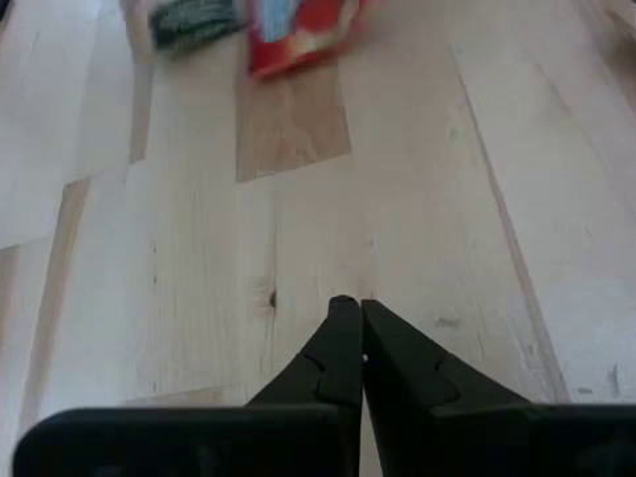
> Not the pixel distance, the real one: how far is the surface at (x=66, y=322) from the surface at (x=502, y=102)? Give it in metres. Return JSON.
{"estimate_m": 0.178}
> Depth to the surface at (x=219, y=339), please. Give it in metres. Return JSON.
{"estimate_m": 0.141}
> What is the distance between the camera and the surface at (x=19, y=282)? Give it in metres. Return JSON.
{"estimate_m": 0.179}
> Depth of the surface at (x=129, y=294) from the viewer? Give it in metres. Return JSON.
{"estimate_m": 0.159}
